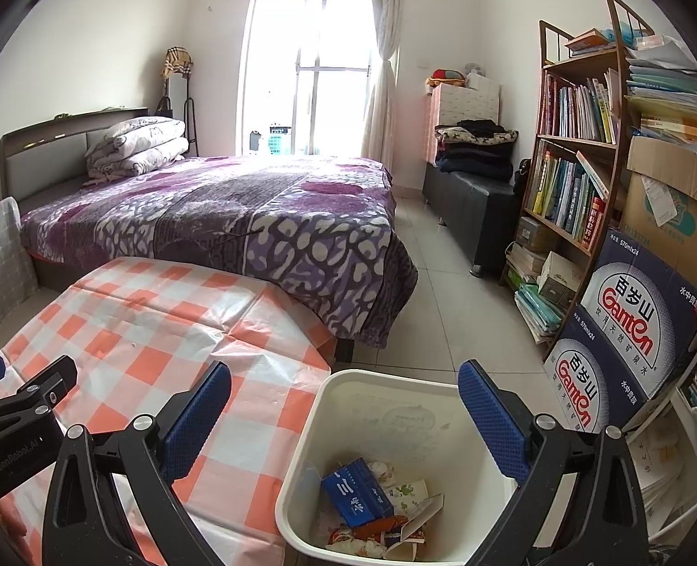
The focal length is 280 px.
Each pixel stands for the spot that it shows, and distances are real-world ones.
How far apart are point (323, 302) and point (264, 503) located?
1.314ft

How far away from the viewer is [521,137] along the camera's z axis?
4.257ft

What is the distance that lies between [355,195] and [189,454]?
0.711m

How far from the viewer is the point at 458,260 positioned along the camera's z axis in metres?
1.319

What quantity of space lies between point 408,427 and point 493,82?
2203mm

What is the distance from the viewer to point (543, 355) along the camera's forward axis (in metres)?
0.735

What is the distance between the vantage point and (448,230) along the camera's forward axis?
172.1 centimetres

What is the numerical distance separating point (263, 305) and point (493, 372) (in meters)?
0.630

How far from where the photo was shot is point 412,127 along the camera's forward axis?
2.114m

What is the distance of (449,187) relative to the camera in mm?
1506

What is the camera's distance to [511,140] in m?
1.375

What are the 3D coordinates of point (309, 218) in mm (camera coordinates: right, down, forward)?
(-76, -127, 540)

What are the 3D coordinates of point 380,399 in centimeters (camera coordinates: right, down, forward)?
(4.1, 14.9, 33.5)

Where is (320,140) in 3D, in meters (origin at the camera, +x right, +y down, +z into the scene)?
(-0.261, -1.331, 2.378)

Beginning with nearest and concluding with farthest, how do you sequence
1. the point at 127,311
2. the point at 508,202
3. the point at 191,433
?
1. the point at 191,433
2. the point at 127,311
3. the point at 508,202

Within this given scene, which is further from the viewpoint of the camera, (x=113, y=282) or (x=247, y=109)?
(x=247, y=109)

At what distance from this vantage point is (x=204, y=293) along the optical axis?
1.443 feet

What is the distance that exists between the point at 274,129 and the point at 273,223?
2.392 metres

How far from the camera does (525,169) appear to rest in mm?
886

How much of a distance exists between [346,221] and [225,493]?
48.7 cm

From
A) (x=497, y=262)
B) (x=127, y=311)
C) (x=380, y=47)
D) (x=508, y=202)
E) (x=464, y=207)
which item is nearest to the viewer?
(x=127, y=311)

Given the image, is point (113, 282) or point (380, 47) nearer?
point (113, 282)

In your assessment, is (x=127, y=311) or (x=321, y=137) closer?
(x=127, y=311)
